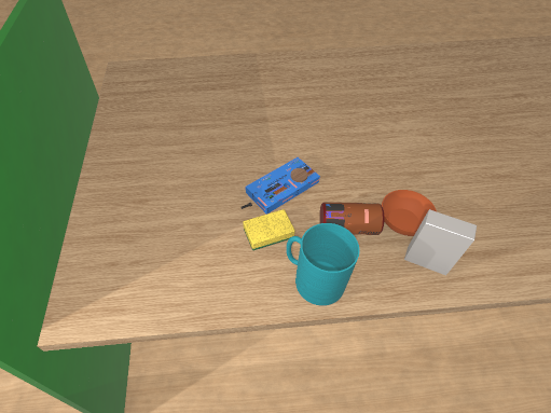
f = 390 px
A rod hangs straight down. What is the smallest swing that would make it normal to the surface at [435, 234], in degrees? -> 90°
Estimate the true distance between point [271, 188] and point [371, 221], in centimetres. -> 23.2 cm
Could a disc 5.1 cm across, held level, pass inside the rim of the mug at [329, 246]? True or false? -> true
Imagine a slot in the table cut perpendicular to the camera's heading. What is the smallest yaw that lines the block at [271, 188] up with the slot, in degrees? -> 39°
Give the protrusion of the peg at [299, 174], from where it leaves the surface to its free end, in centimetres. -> 0.6 cm
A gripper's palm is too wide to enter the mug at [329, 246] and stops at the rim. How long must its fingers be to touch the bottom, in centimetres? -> 12.8 cm
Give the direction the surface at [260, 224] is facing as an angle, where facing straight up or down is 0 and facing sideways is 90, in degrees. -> 0°
